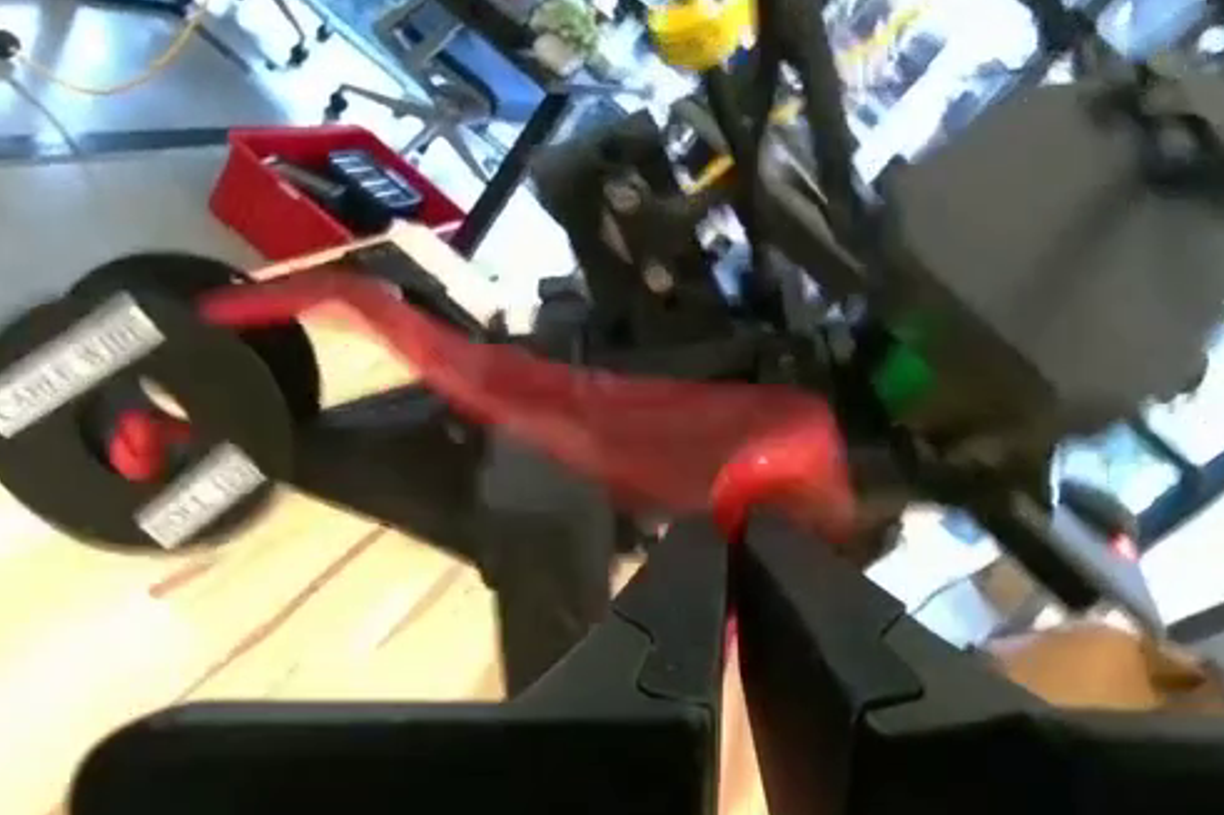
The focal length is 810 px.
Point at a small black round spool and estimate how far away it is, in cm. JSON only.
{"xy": [48, 467], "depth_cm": 17.6}
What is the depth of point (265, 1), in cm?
298.0
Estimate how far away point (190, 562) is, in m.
0.35
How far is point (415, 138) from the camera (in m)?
2.77
